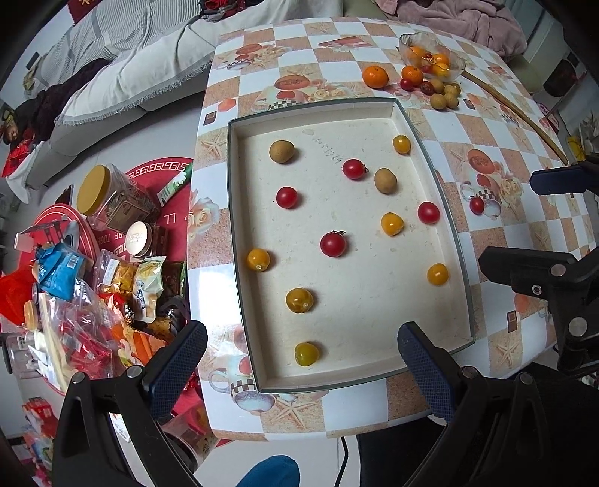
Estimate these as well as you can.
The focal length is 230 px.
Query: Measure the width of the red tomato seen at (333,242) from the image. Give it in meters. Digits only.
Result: 0.024
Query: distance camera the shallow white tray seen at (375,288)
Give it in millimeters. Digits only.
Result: 214
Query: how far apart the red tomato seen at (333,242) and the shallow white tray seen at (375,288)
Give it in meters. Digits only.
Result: 0.061
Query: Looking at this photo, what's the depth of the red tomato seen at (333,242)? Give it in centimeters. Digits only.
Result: 20.5
